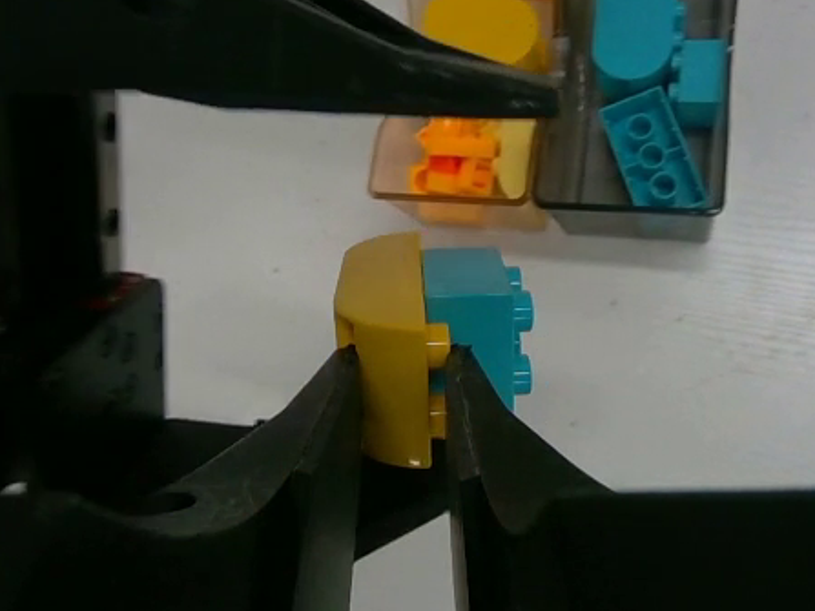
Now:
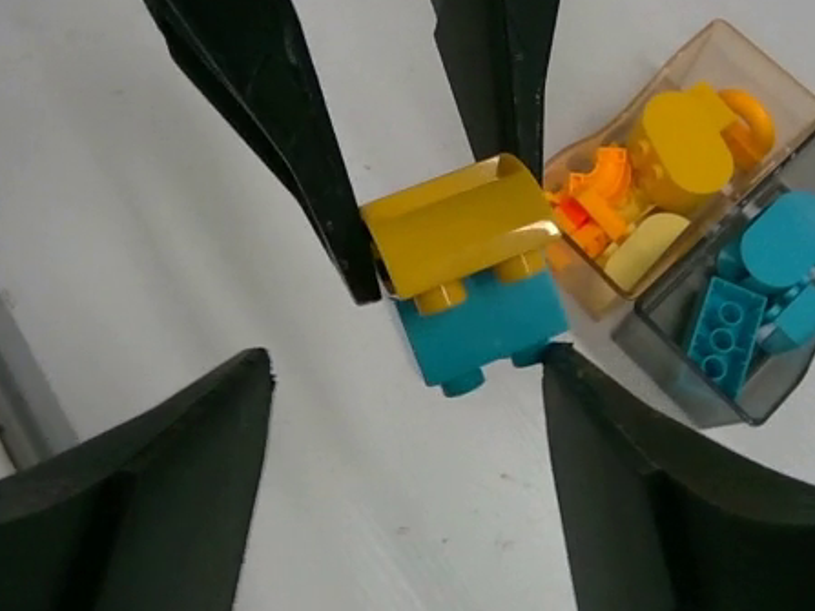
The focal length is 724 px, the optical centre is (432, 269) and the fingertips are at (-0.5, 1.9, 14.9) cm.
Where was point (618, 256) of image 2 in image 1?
[505, 166]
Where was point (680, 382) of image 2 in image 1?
[648, 225]
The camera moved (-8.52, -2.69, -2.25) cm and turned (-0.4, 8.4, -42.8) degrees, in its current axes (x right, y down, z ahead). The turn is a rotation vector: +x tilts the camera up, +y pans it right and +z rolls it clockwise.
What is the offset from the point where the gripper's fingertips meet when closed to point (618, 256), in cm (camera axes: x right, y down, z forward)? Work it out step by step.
Same point in image 1: (505, 166)
Lens distortion: small
Corrected for the turn = (505, 166) rotated by (0.4, -8.4, 42.8) degrees = (460, 201)
Shift in x = 460 - 618 = -158 px
Pixels from centre = 460 - 432 = 28 px
Depth = (focal length * move right - pixels from centre * move ahead) / shift = (724 * (-8.52) - 28 * (-2.25)) / (-158) = (-6168.48 - (-63)) / (-158) = -6105.48 / (-158) = 38.6 cm
Right of the camera = (x - centre x) * depth / focal length = (618 - 432) * 38.6 / 724 = 9.9 cm
Down from the camera = (y - centre y) * depth / focal length = (256 - 269) * 38.6 / 724 = -0.7 cm
From the fingertips = (right, down, depth) - fingertips = (9.9, -0.7, 38.6) - (-0.5, 1.9, 14.9) = (10.4, -2.6, 23.7) cm
Would closing now pinch that exact spot? no
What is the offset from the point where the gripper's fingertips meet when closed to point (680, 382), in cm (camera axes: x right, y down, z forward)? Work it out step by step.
Same point in image 1: (648, 225)
Lens distortion: small
Corrected for the turn = (648, 225) rotated by (0.4, -8.4, 42.8) degrees = (521, 338)
Shift in x = 521 - 680 = -159 px
Pixels from centre = 521 - 432 = 89 px
Depth = (focal length * move right - pixels from centre * move ahead) / shift = (724 * (-8.52) - 89 * (-2.25)) / (-159) = (-6168.48 - (-200.25)) / (-159) = -5968.23 / (-159) = 37.5 cm
Right of the camera ~ 13.0 cm
Down from the camera ~ 5.9 cm
From the fingertips = (right, down, depth) - fingertips = (13.0, 5.9, 37.5) - (-0.5, 1.9, 14.9) = (13.5, 4.0, 22.6) cm
Would closing now pinch that exact spot? no
